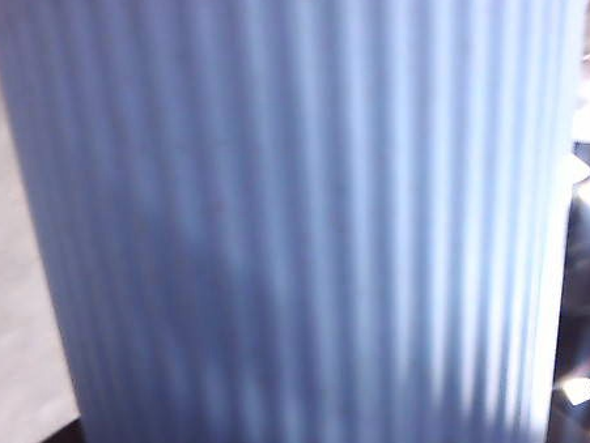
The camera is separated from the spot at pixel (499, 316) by 6.4 centimeters.
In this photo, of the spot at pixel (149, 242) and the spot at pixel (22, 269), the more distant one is the spot at pixel (22, 269).
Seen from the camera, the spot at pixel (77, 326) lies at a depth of 7.0 centimeters.
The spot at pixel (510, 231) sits 6.3 centimeters from the camera.
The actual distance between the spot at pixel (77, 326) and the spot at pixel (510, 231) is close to 5.0 centimeters.
